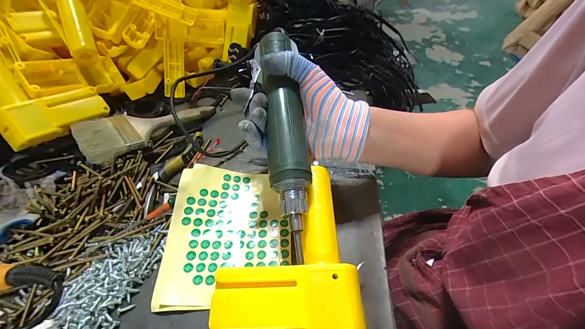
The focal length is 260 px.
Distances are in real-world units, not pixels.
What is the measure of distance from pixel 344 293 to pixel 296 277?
3.7 centimetres

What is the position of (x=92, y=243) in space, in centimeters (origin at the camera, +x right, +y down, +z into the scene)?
(-21.6, 8.5, 27.7)

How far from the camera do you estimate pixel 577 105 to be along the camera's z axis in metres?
0.17

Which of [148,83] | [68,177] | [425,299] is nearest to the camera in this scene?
[425,299]

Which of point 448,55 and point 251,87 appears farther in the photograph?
point 448,55

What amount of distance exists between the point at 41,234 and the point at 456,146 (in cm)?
46.6

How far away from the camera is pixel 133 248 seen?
272 millimetres

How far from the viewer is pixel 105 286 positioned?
0.787 feet

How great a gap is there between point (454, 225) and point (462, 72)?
2.29 meters

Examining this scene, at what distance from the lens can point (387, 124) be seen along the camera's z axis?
26.8 centimetres

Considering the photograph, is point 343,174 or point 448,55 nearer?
point 343,174

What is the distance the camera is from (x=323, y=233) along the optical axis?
0.730ft

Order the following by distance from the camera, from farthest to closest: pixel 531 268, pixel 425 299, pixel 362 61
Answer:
1. pixel 362 61
2. pixel 425 299
3. pixel 531 268

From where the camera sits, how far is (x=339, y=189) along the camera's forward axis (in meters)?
0.33

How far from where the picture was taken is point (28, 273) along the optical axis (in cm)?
15.9

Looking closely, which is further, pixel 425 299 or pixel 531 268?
pixel 425 299

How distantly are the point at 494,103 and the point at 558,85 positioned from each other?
2.58 inches

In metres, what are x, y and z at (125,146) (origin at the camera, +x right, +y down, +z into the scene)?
(-0.215, -0.023, 0.330)

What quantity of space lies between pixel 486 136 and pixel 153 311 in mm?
383

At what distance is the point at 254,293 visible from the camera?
19.0 cm

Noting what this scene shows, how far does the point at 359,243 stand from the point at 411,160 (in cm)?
11.0

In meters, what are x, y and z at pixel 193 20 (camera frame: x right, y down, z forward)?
(-0.178, -0.258, 0.460)

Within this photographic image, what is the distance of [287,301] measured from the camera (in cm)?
18.7
